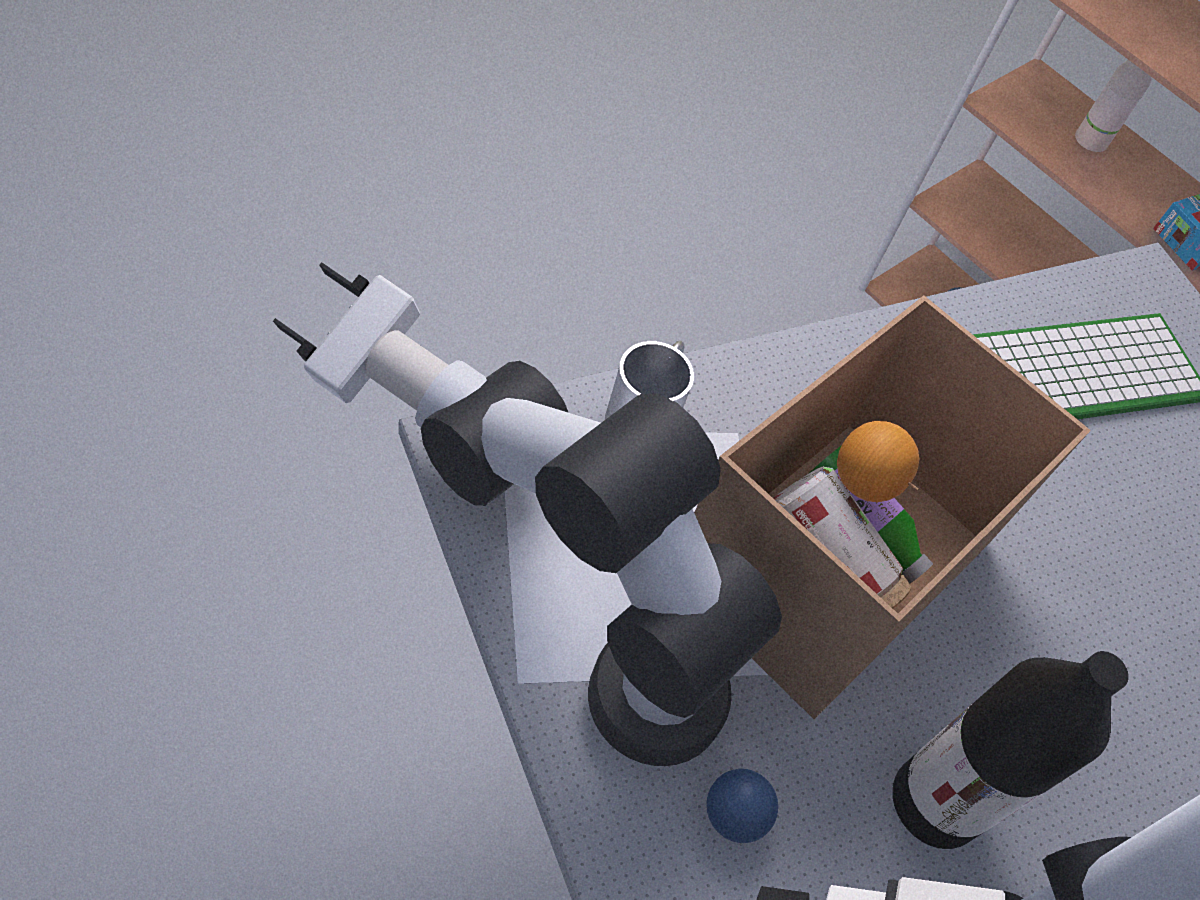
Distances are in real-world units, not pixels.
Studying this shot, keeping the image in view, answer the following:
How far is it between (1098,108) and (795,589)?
1.384m

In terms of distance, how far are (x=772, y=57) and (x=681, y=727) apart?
220.6 cm

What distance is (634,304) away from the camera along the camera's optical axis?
2.395 metres

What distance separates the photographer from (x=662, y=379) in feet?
4.210

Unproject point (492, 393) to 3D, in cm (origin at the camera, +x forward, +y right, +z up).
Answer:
(112.4, -10.1, 5.3)

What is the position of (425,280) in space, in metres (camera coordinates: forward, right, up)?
(2.341, -0.341, 0.331)

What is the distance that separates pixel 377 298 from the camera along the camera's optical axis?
46.22 inches

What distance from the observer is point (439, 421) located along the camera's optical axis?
1.106m

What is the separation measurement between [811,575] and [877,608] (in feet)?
0.220

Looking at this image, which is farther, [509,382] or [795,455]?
[795,455]

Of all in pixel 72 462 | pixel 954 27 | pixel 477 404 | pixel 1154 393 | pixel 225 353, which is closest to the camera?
pixel 477 404

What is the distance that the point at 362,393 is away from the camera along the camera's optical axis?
7.129 ft

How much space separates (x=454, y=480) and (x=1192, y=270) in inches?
55.11

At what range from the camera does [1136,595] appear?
4.201 feet

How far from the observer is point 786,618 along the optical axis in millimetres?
1080

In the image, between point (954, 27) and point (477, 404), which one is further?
point (954, 27)

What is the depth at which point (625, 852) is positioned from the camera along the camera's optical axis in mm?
1044
